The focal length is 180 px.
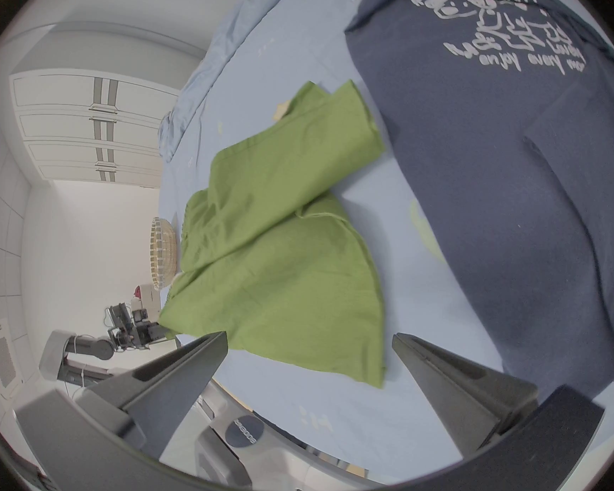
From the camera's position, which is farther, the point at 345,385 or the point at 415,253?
the point at 345,385

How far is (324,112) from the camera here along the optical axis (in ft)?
0.47

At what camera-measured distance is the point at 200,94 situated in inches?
19.77

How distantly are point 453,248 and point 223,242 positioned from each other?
0.22 m

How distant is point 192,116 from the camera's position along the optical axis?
0.57 m

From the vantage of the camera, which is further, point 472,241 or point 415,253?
point 415,253

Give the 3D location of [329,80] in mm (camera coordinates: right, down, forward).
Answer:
(25, -180, 158)

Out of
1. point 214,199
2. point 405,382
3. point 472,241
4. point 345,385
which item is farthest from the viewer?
point 214,199

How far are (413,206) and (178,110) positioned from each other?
3.496 feet

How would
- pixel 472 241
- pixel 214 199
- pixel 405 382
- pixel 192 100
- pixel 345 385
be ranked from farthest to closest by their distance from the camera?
1. pixel 192 100
2. pixel 214 199
3. pixel 345 385
4. pixel 405 382
5. pixel 472 241

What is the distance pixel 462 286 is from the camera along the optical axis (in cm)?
8.8

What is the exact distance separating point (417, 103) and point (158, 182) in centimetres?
260.8

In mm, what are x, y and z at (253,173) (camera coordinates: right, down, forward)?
(-62, -82, 199)

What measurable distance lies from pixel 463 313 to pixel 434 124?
0.12m

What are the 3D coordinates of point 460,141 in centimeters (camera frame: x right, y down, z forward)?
(9.6, -6.5, 8.4)

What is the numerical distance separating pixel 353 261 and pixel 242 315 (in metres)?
0.16

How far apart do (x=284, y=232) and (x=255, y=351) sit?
0.16 m

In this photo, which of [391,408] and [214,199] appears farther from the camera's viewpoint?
[214,199]

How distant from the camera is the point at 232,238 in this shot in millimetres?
203

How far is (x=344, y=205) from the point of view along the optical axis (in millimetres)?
148

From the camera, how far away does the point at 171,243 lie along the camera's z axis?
1.687 ft

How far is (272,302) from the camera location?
18.9cm

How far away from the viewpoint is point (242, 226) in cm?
19.6
